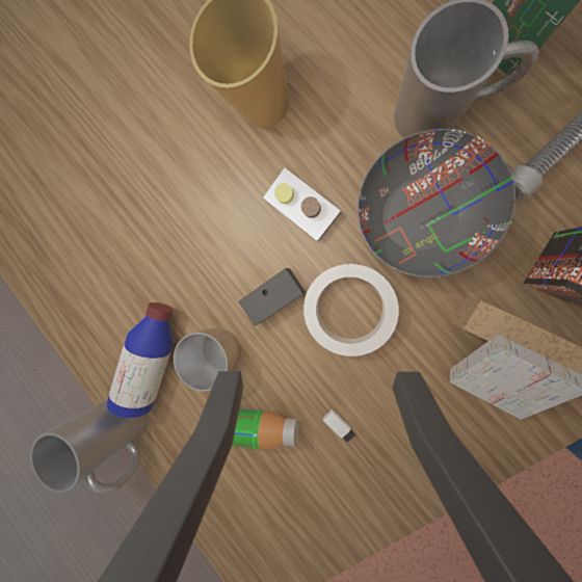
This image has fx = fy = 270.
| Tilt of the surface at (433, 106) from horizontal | 90 degrees |
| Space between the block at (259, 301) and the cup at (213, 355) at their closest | 3.5 cm |
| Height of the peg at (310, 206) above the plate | 1.4 cm |
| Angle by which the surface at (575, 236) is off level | 90 degrees |
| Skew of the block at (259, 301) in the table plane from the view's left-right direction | 34 degrees |
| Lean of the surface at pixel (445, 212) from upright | 90 degrees |
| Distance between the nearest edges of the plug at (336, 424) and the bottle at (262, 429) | 3.1 cm |
